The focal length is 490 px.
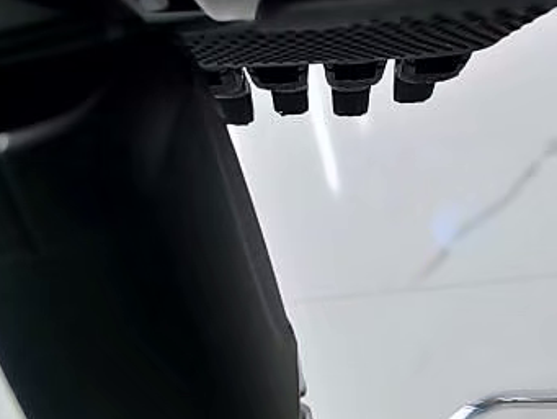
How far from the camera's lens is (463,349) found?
2.227ft

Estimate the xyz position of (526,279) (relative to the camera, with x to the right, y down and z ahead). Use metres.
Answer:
(0.329, 0.091, 0.633)

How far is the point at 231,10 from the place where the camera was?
0.187 feet

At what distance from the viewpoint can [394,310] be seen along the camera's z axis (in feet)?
2.362

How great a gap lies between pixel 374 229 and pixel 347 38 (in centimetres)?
66.5

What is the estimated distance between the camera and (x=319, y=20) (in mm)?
60

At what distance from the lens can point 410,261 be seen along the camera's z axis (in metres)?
0.703

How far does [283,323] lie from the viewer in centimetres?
8.0

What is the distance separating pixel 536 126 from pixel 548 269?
18.4 centimetres

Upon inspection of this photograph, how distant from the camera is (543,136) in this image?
611mm

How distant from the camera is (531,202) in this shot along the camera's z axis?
0.623m

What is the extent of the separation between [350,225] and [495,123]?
248 mm

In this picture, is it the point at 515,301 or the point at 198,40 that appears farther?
the point at 515,301

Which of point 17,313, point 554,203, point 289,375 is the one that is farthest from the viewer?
point 554,203

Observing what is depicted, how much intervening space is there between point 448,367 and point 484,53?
0.435 m

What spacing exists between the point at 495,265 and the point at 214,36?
0.665m

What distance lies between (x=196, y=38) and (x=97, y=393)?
0.046 metres

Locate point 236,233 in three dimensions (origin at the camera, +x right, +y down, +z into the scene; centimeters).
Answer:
(-0.5, 0.3, 6.4)

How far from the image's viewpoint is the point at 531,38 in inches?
23.90

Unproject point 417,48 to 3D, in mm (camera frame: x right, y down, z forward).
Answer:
(24, -27, 82)

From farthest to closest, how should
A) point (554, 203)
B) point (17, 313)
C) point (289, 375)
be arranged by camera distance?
1. point (554, 203)
2. point (289, 375)
3. point (17, 313)

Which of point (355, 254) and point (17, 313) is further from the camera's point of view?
point (355, 254)

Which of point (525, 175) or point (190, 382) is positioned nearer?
point (190, 382)
